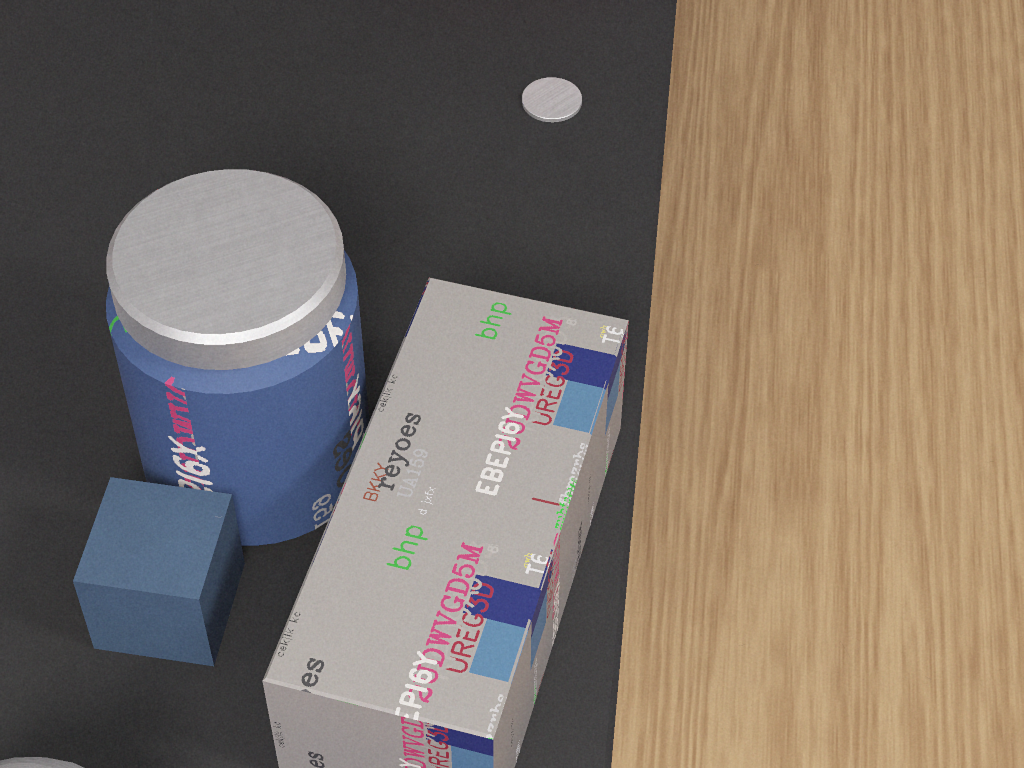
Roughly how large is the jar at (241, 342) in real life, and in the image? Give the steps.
Real size ≈ 11.6 cm
Opposite edges: (201, 173), (289, 539)
Size in pixels = √((289 − 201)² + (539 − 173)²) = 376 px
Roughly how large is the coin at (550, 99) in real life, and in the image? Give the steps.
Real size ≈ 2.2 cm
Opposite edges: (522, 99), (581, 99)
Size in pixels = 581 − 522 = 59 px
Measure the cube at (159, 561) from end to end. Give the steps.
Real size ≈ 5.2 cm
Opposite edges: (146, 655), (171, 486)
Size in pixels = √((171 − 146)² + (655 − 486)²) = 171 px
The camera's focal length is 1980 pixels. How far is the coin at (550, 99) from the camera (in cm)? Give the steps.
Distance = focal length × real size / size in pixels = 1980 × 2.2 / 59 = 73.8 cm
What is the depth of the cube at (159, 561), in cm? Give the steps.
Distance = focal length × real size / size in pixels = 1980 × 5.2 / 171 = 60.2 cm
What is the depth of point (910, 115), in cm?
176.8
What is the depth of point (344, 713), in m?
0.527
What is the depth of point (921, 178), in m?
1.719
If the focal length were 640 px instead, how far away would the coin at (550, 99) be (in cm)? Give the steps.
Distance = focal length × real size / size in pixels = 640 × 2.2 / 59 = 23.9 cm
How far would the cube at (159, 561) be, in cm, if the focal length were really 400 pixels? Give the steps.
Distance = focal length × real size / size in pixels = 400 × 5.2 / 171 = 12.2 cm
